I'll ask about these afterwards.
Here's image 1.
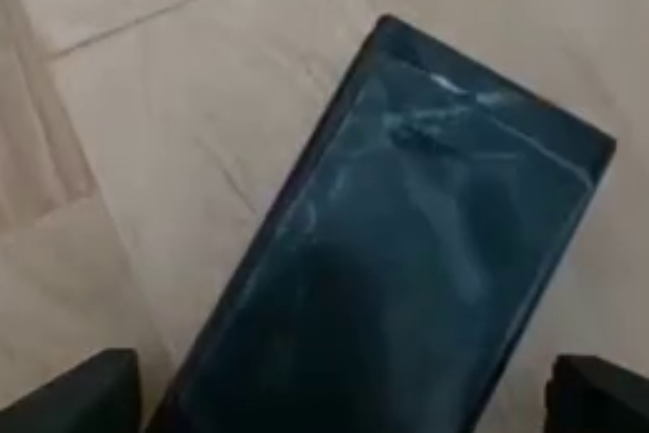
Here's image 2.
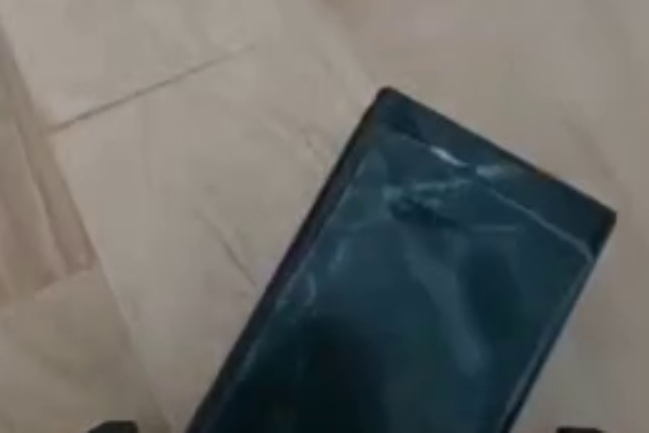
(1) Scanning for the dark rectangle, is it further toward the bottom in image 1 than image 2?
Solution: no
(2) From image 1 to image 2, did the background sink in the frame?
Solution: yes
